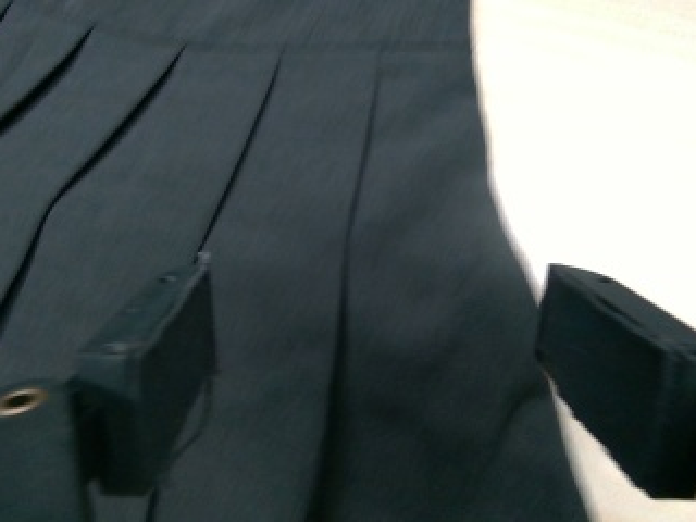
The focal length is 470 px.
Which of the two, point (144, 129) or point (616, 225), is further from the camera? Point (144, 129).
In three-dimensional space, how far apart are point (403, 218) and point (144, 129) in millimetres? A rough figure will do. Roughly 158 millimetres.
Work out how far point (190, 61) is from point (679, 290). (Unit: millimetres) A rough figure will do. Roughly 281 millimetres.
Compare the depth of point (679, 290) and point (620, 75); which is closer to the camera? Point (679, 290).
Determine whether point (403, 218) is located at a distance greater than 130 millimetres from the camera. Yep.
